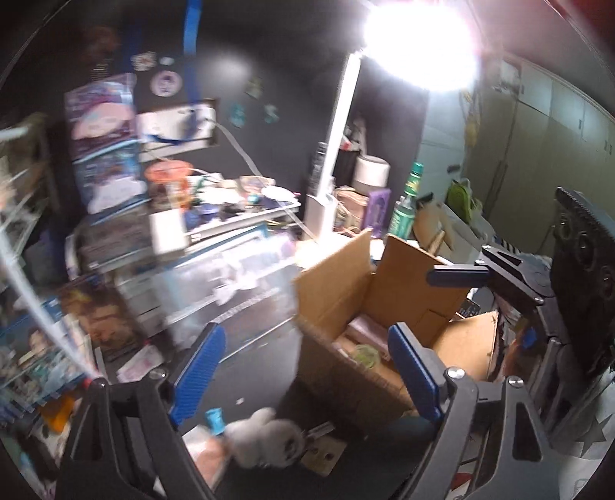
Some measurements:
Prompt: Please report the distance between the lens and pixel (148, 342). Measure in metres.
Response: 0.307 m

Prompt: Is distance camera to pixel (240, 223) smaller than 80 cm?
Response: yep

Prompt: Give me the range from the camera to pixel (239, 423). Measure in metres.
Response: 0.213 m

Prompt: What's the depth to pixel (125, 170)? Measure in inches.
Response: 8.2 in

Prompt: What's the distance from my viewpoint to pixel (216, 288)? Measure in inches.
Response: 12.1 in

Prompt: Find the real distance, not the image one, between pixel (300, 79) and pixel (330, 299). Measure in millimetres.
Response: 496 mm

